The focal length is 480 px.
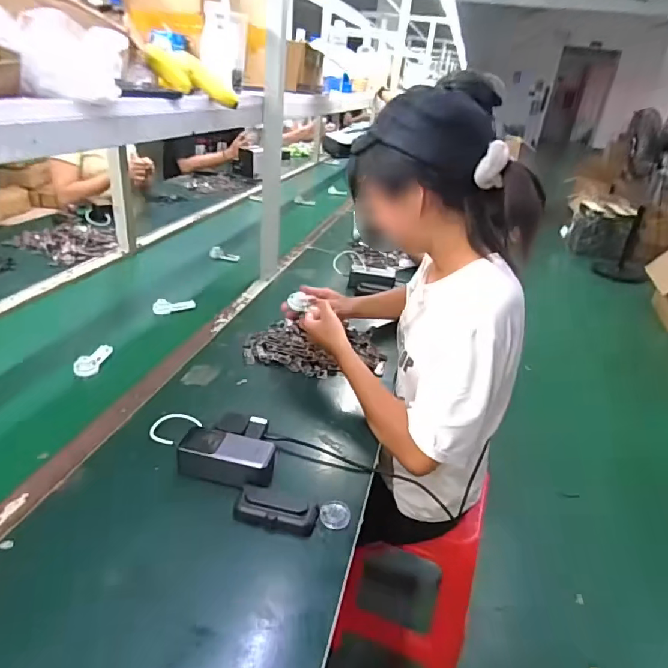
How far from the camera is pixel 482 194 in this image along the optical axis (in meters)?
0.74

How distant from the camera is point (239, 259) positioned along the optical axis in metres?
1.41

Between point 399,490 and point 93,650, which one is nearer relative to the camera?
point 93,650

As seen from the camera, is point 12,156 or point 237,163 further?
point 237,163

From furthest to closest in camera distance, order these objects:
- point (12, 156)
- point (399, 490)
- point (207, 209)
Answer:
point (207, 209)
point (399, 490)
point (12, 156)

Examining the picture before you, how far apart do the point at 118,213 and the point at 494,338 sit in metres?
1.09

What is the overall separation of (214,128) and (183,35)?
1.103ft

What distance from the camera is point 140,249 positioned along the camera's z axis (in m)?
1.39

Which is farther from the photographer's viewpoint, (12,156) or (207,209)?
(207,209)

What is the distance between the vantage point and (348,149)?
2.653 ft

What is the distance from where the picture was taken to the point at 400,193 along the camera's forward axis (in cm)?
75.0

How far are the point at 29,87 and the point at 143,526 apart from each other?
0.54 m

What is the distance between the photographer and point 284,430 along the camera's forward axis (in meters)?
0.79

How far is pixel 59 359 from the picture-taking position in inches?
33.91

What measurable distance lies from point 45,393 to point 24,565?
343 millimetres

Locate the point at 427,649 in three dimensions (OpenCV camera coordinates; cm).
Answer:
(20.3, 68.5, 101.6)

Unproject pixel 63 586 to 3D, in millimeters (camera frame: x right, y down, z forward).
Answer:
(-291, 273, 509)

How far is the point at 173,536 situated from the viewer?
58.1cm

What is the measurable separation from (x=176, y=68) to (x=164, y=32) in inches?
12.01

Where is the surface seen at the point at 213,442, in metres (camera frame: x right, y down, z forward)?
(-0.167, 0.151, 0.658)

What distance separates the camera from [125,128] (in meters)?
0.70

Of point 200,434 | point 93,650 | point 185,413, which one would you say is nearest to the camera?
point 93,650

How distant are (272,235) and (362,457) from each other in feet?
2.38
